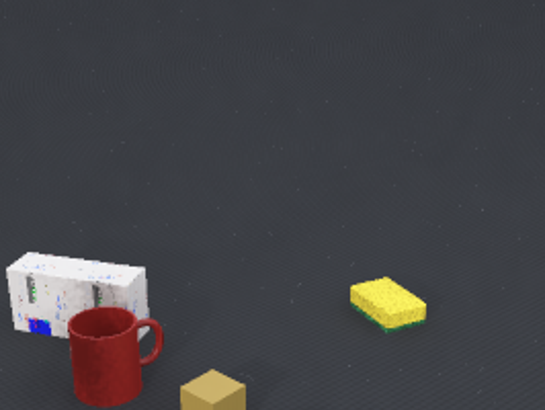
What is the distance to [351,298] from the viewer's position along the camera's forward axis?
1335mm

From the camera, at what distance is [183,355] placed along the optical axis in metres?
1.213

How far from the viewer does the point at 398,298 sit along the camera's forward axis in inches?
51.01

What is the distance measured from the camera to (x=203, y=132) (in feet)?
6.969

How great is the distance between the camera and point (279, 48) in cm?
290.8
